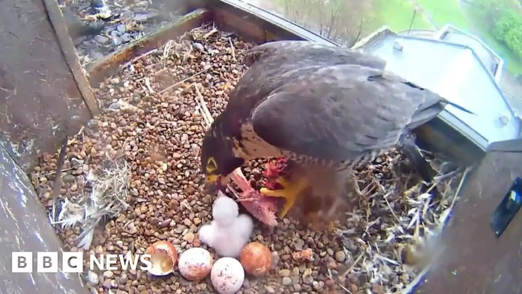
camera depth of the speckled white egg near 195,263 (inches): 37.4
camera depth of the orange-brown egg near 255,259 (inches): 37.6
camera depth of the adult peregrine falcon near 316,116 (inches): 36.3
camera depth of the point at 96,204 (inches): 41.3
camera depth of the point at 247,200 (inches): 40.7
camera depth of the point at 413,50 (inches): 42.7
